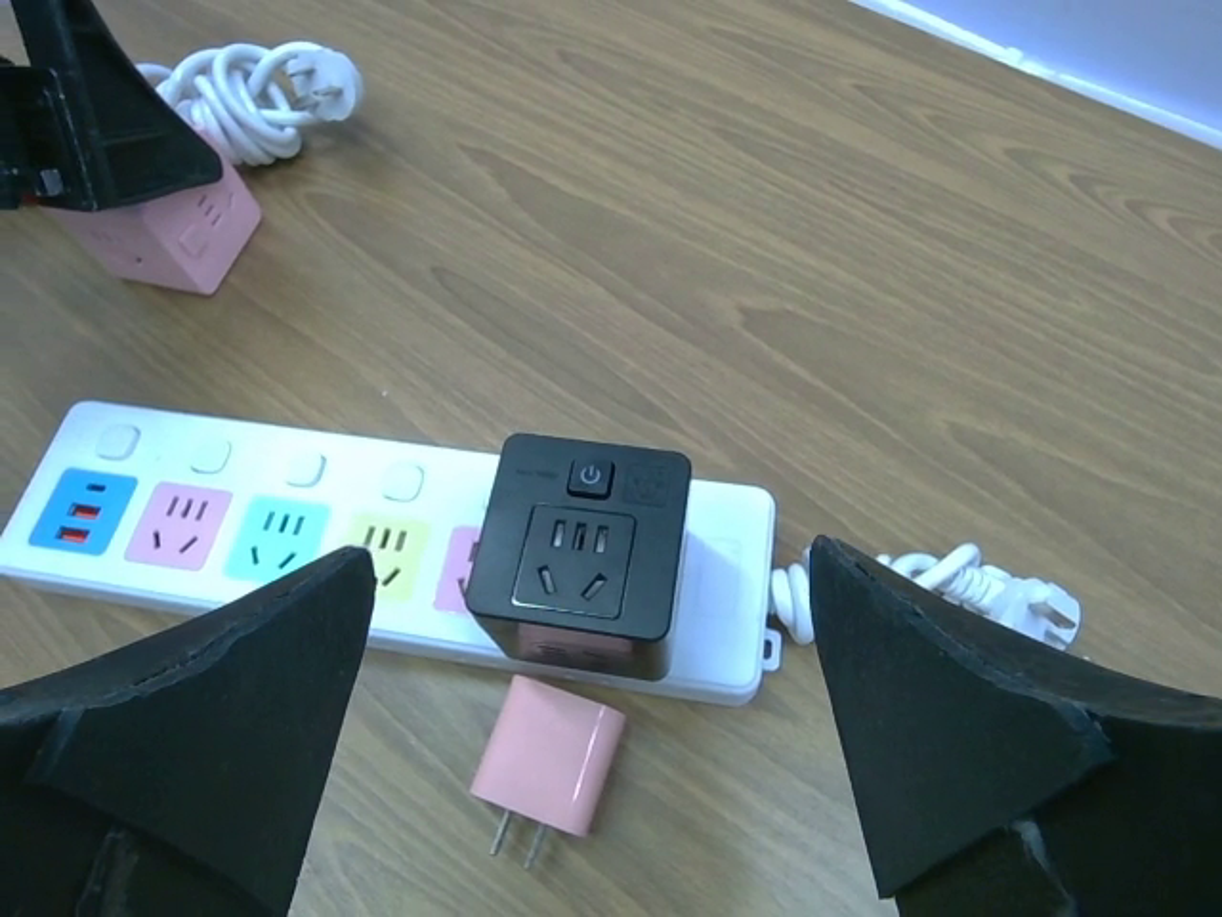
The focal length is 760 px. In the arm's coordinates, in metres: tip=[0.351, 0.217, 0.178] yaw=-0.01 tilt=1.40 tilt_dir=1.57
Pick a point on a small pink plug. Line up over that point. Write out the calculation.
Small pink plug: at (548, 753)
Spot straight below the gripper: (619, 708)
Error right in the image ~ -0.024 m
Error up in the image ~ -0.015 m
Image right, in the arm's axes = (cos(yaw), sin(yaw)) = (cos(-0.01), sin(-0.01)) = (1.000, -0.010)
Image up, in the arm's axes = (-sin(yaw), cos(yaw)) = (0.010, 1.000)
Move = error right * image right + error up * image up = -0.024 * (1.000, -0.010) + (-0.015) * (0.010, 1.000) = (-0.024, -0.015) m
New position = tip + move = (0.351, 0.217) + (-0.024, -0.015) = (0.327, 0.202) m
Length of the move = sqrt((-0.024)**2 + (-0.015)**2) = 0.028 m
Already lined up (within 0.02 m)? 0.028 >= 0.02, so no
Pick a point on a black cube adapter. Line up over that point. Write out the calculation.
Black cube adapter: at (579, 558)
Spot straight below the gripper: (619, 708)
Error right in the image ~ -0.008 m
Error up in the image ~ 0.027 m
Image right, in the arm's axes = (cos(yaw), sin(yaw)) = (cos(-0.01), sin(-0.01)) = (1.000, -0.010)
Image up, in the arm's axes = (-sin(yaw), cos(yaw)) = (0.010, 1.000)
Move = error right * image right + error up * image up = -0.008 * (1.000, -0.010) + 0.027 * (0.010, 1.000) = (-0.008, 0.027) m
New position = tip + move = (0.351, 0.217) + (-0.008, 0.027) = (0.343, 0.244) m
Length of the move = sqrt((-0.008)**2 + 0.027**2) = 0.028 m
Already lined up (within 0.02 m)? 0.028 >= 0.02, so no
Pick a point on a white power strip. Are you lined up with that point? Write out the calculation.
White power strip: at (210, 507)
Spot straight below the gripper: (619, 708)
Error right in the image ~ -0.161 m
Error up in the image ~ 0.076 m
Image right, in the arm's axes = (cos(yaw), sin(yaw)) = (cos(-0.01), sin(-0.01)) = (1.000, -0.010)
Image up, in the arm's axes = (-sin(yaw), cos(yaw)) = (0.010, 1.000)
Move = error right * image right + error up * image up = -0.161 * (1.000, -0.010) + 0.076 * (0.010, 1.000) = (-0.160, 0.078) m
New position = tip + move = (0.351, 0.217) + (-0.160, 0.078) = (0.191, 0.295) m
Length of the move = sqrt((-0.160)**2 + 0.078**2) = 0.178 m
Lined up (within 0.02 m)? 0.178 >= 0.02, so no
